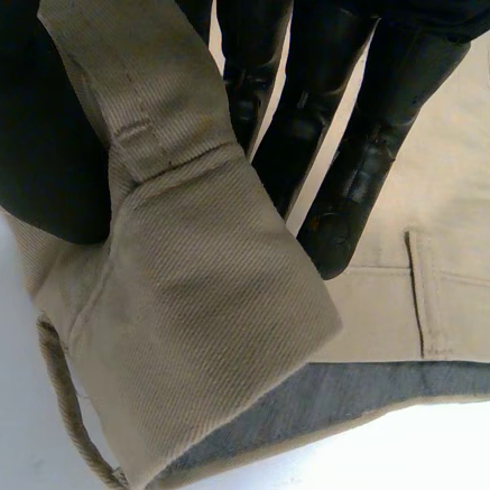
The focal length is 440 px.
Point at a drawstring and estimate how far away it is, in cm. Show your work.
Location: (49, 342)
Edges: (37, 329), (112, 489)
Size in the image = sqrt((112 - 37)^2 + (489 - 329)^2) = 177 px
Physical size ≈ 5.4 cm
Distance from the camera = focal length * physical size / size in the image = 440 * 5.4 / 177 = 13.4 cm
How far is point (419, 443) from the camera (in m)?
0.19
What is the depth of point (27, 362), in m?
0.14
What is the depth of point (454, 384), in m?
0.20
